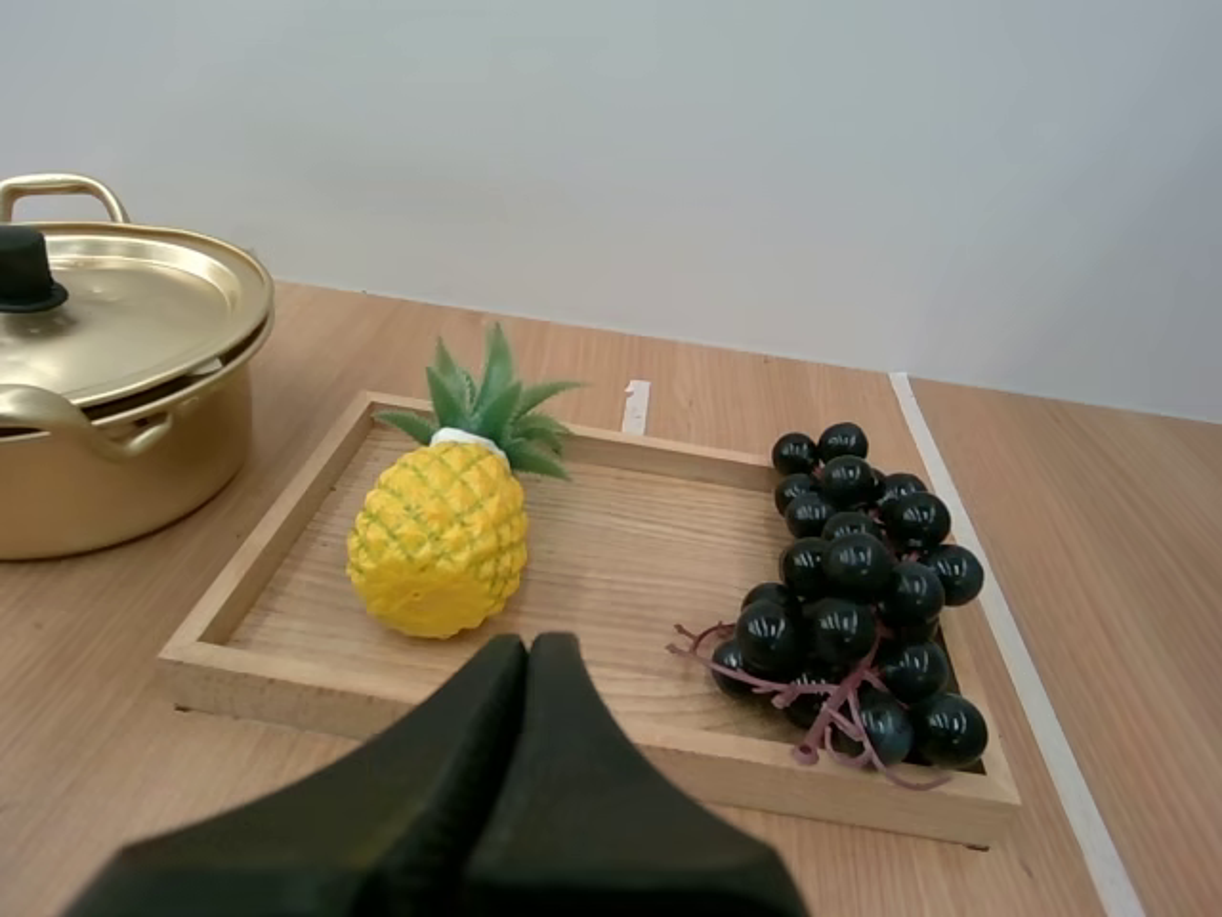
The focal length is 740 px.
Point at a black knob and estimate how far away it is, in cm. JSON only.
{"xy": [27, 287], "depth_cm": 26.7}
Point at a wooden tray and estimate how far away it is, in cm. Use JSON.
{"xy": [663, 530], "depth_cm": 31.9}
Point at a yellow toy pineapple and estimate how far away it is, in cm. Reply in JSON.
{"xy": [440, 533], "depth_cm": 22.4}
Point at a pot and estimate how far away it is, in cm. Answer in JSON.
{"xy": [134, 325], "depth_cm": 27.6}
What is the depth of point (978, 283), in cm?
43.9
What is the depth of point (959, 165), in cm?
40.1
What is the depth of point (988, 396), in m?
0.470
